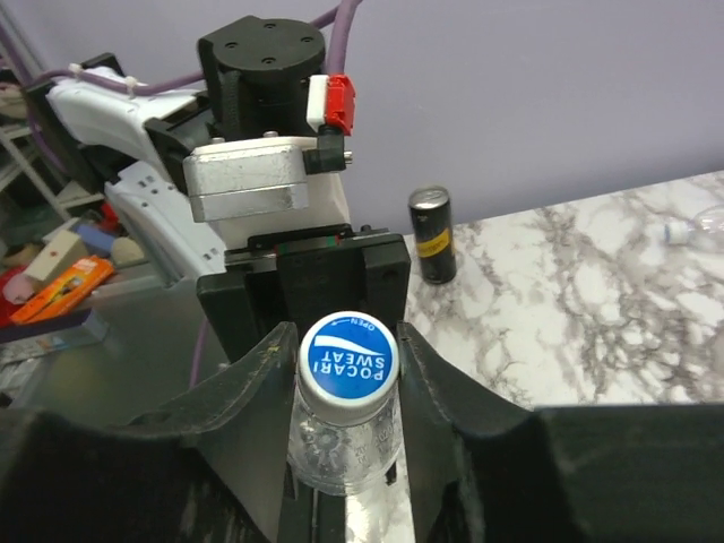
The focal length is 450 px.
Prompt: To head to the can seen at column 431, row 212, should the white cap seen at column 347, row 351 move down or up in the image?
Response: Up

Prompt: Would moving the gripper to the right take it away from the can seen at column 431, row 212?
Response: No

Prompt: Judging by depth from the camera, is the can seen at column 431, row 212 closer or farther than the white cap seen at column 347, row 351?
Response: Farther

